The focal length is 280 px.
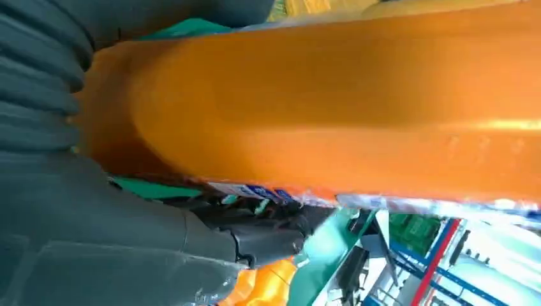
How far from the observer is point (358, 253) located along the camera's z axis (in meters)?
0.766

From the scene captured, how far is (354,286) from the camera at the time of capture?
74.2 cm

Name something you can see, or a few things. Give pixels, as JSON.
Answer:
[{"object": "bottle", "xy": [351, 102]}]

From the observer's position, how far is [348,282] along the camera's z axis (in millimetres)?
743
